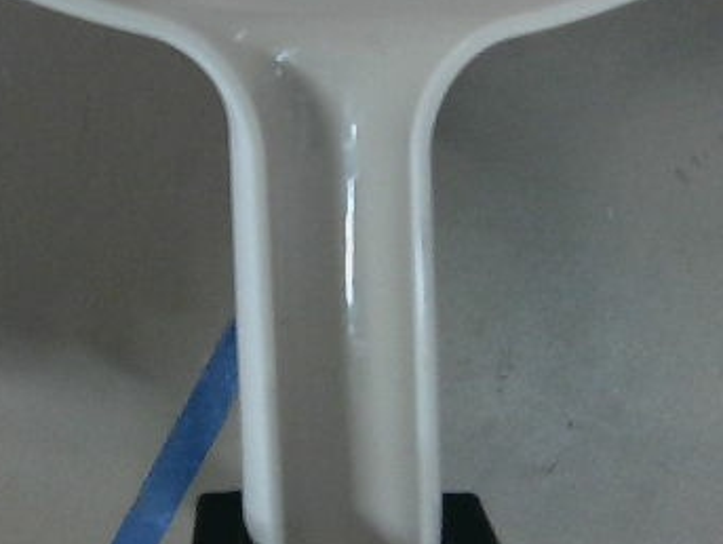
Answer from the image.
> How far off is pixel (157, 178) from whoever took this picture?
Roughly 0.206 m from the viewpoint.
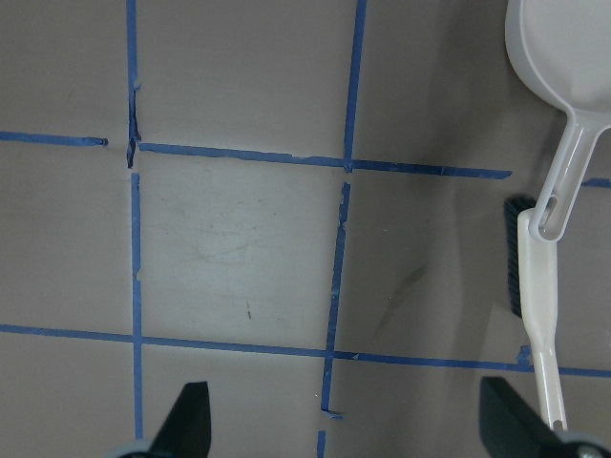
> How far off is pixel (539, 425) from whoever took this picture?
Roughly 0.113 m from the viewpoint.
